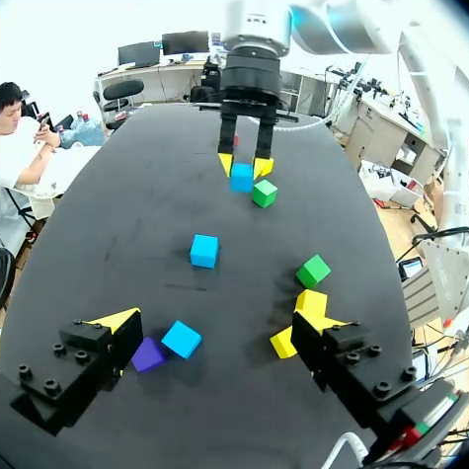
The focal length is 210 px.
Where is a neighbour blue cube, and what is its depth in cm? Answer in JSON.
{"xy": [242, 172], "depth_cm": 28.0}
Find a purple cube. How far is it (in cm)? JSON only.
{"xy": [148, 355], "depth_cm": 18.0}
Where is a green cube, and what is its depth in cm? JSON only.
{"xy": [315, 269], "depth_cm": 24.2}
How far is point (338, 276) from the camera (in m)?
0.268
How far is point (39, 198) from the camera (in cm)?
80.0
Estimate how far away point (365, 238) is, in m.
0.310
